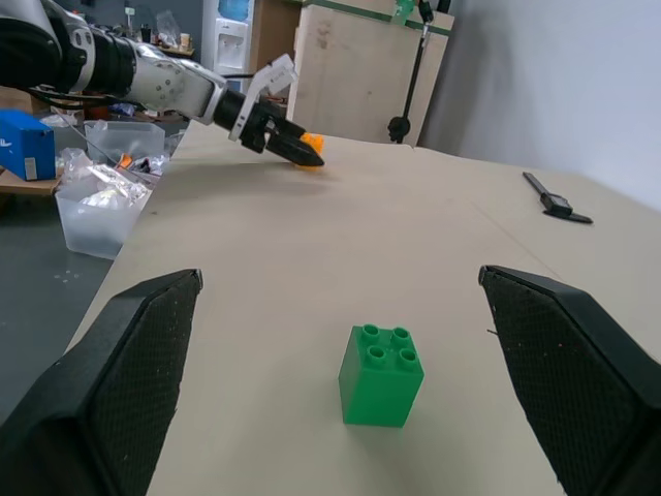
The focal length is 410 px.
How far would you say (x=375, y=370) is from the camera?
0.186m

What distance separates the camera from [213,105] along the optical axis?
0.472 meters

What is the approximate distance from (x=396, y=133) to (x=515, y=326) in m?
1.227

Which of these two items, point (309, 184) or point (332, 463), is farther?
point (309, 184)

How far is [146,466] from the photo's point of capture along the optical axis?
69 millimetres

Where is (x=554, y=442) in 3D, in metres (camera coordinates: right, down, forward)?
(0.042, 0.036, 0.073)

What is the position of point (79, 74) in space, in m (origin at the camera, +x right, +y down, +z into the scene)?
(-0.220, -0.154, 0.361)

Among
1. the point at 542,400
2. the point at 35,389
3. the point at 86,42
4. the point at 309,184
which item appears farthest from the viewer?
the point at 309,184

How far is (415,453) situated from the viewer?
19.6cm

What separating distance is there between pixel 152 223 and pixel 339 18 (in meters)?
1.025

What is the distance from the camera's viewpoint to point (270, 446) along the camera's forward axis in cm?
18.5

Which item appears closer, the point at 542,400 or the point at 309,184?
the point at 542,400

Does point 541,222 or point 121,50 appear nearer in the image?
point 121,50

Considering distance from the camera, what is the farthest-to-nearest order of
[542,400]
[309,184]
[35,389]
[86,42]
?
[309,184] > [86,42] > [542,400] > [35,389]

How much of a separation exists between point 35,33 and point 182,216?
179 mm

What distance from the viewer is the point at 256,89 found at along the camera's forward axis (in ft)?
1.554

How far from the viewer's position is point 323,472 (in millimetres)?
179

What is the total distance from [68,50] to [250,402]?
0.339 metres

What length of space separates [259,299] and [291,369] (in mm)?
65

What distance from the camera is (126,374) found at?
64mm

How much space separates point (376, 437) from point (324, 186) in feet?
1.130

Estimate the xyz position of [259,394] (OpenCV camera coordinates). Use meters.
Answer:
(-0.034, 0.076, 0.209)

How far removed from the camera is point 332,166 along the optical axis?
576 millimetres
